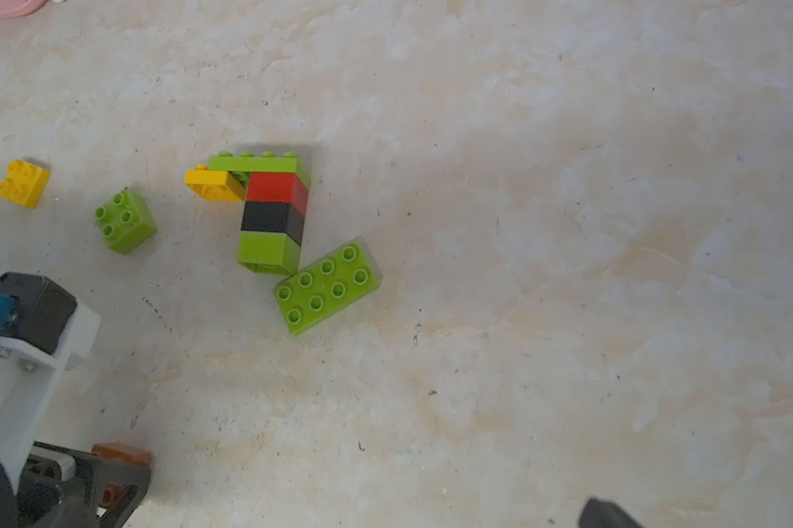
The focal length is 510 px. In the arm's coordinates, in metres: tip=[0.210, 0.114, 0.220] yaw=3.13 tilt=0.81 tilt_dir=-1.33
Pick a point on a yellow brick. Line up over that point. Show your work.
Yellow brick: at (24, 184)
Spot straight below the gripper: (432, 441)
Error right in the image ≈ -0.312 m
Error up in the image ≈ 0.170 m
Image right, in the arm's axes = (cos(yaw), sin(yaw)) = (cos(3.13), sin(3.13)) = (-1.000, 0.012)
Image up, in the arm's axes = (-sin(yaw), cos(yaw)) = (-0.012, -1.000)
Move = error right × image right + error up × image up = -0.312 × (-1.000, 0.012) + 0.170 × (-0.012, -1.000) = (0.310, -0.174) m
New position = tip + move = (0.210, 0.114) + (0.310, -0.174) = (0.520, -0.060) m
Length of the move = √(0.310² + (-0.174)²) = 0.355 m
Lined up already (within 0.02 m)? 0.355 ≥ 0.02, so no
